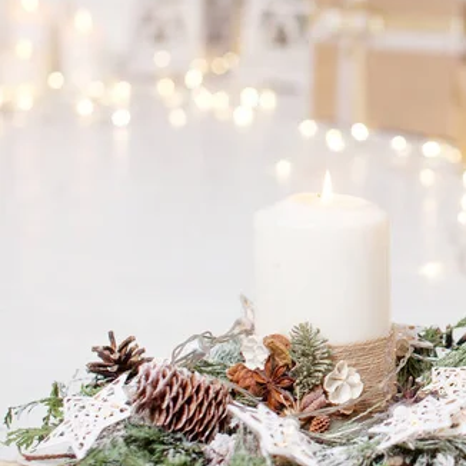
Prompt: Is the pine cone at pixel 182,400 more than 0.063 metres in width? Answer yes or no.
Response: No.

Prompt: For a 0.2 metres opening, is the white pillar candle at pixel 323,268 narrow enough? Answer yes or no.
Response: Yes.

Prompt: How far from the pine cone at pixel 182,400 is the twine wrapped around candle at pixel 372,369?
Response: 0.121 metres.

